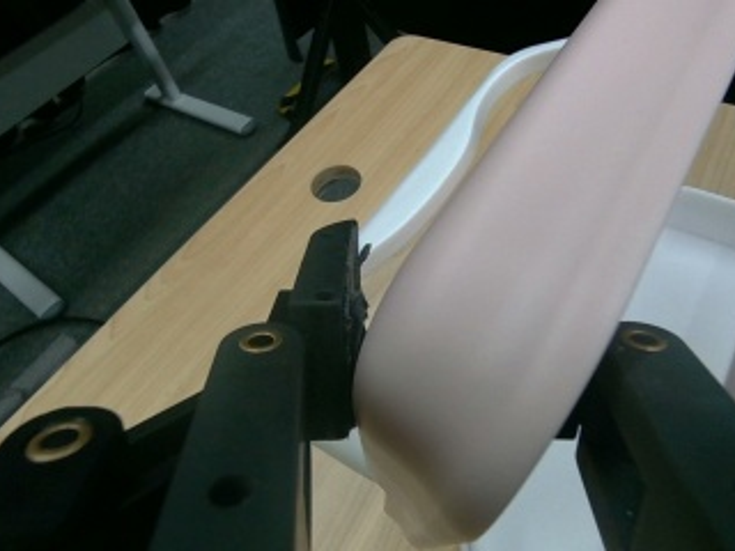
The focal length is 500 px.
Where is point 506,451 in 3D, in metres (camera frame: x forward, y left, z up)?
(0.068, -0.019, -0.024)

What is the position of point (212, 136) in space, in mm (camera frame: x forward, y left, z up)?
(1678, 514, 462)

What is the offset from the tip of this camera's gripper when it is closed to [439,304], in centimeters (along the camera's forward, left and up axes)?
(-3.5, -0.1, -0.9)

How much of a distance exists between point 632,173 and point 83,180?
6.163 ft

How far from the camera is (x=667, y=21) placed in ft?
0.27

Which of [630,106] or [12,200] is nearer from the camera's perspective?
[630,106]

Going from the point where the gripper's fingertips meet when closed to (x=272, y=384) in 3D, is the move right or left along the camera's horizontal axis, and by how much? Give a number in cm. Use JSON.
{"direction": "left", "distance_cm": 2.3}

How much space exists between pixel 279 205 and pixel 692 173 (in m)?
0.37

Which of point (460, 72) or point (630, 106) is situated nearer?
point (630, 106)

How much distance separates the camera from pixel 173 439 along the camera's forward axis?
0.07m

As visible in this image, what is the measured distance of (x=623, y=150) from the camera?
0.246 ft

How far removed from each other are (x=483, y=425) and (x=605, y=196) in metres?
0.04

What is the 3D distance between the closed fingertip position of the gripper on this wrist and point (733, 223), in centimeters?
21.9

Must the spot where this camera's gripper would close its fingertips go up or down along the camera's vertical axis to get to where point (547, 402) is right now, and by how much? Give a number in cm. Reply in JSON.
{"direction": "down", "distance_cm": 2.2}

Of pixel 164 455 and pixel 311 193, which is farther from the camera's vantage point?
pixel 311 193

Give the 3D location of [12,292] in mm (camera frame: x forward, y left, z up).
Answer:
(1380, 959, -47)

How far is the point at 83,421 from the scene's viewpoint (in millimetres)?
66

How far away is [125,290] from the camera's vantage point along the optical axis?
4.445 ft

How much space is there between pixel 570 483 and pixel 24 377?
4.608 ft

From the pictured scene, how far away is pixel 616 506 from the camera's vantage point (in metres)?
0.07

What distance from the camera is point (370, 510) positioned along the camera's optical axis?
1.016ft

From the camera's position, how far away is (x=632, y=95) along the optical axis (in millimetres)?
78

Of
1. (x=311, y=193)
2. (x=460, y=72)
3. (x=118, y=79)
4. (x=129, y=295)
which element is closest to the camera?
(x=311, y=193)

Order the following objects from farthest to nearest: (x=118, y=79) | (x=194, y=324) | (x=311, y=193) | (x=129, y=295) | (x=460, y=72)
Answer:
(x=118, y=79), (x=129, y=295), (x=460, y=72), (x=311, y=193), (x=194, y=324)

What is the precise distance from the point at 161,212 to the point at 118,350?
118.9 cm

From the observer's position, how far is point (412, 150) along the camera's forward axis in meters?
0.49

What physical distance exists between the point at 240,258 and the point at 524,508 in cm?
32.8
